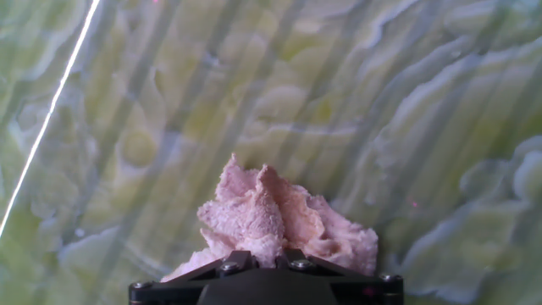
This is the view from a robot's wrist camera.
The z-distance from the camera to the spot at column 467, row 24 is twenty-five centimetres.
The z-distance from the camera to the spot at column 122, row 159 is twenty-eight centimetres.
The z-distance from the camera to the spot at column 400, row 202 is twenty-six centimetres.
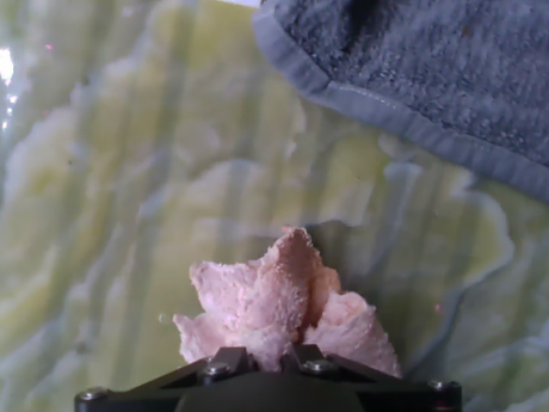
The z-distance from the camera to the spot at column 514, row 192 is twenty-seven centimetres.
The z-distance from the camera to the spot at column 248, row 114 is twenty-seven centimetres.
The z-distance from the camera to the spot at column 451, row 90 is twenty-six centimetres.
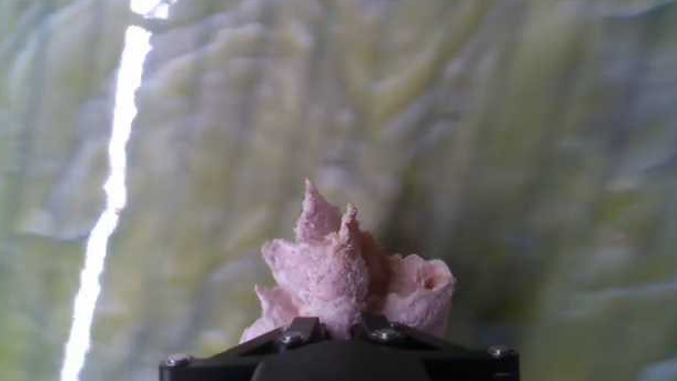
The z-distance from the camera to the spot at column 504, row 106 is thirty-two centimetres.
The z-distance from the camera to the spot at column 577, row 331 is thirty-three centimetres.
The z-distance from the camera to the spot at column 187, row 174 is thirty-six centimetres.
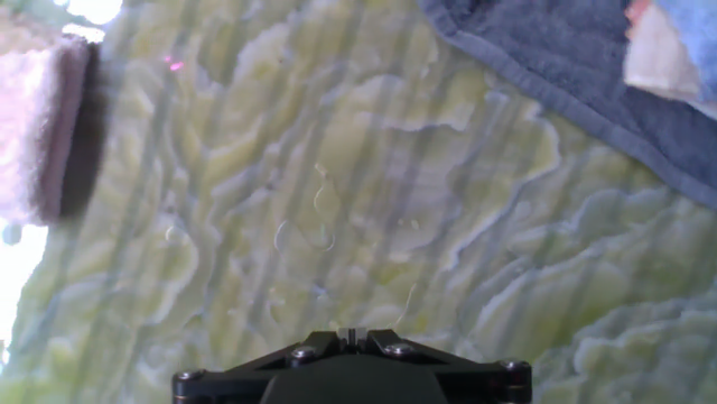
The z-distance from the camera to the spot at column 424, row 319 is forty centimetres.
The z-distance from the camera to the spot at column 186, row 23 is forty-one centimetres.
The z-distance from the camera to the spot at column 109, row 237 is forty-two centimetres.
